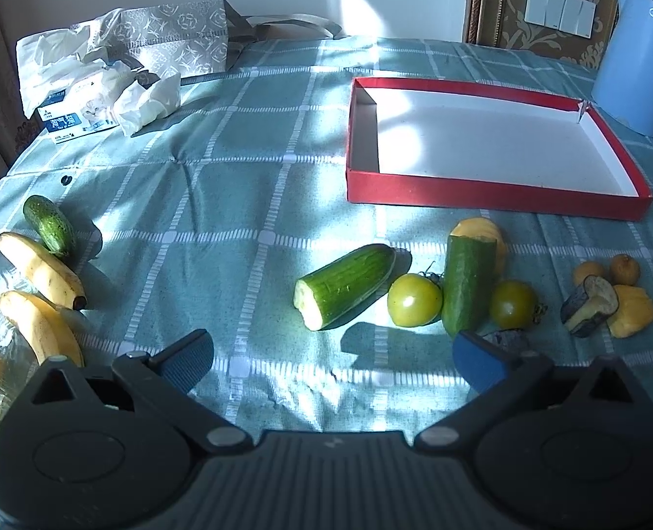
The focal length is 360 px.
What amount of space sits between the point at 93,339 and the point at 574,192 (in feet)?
1.335

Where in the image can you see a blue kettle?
(650, 61)

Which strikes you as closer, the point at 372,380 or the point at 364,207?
the point at 372,380

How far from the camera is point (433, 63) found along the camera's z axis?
1.600 ft

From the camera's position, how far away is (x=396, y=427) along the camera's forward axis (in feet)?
0.632

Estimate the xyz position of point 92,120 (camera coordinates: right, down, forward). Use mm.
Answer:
(-330, -196, 401)

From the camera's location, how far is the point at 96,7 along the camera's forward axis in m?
0.597

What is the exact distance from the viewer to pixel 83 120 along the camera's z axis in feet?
1.298

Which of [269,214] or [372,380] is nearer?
[372,380]

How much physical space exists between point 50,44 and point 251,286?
0.489 m

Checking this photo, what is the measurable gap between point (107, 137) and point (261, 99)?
0.220 m

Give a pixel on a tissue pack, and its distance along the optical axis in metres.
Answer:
(116, 76), 0.396 metres

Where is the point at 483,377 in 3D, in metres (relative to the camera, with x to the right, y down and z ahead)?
(0.050, 0.037, 0.105)

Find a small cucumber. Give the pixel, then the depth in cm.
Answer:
(50,223), 26.9 cm

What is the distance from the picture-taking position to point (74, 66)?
14.01 inches

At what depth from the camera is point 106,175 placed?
35.2cm

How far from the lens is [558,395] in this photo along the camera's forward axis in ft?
0.254

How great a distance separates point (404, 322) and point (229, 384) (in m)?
0.116

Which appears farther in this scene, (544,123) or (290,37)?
(290,37)

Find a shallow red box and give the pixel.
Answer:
(491, 188)

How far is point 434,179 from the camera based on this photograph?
0.870ft
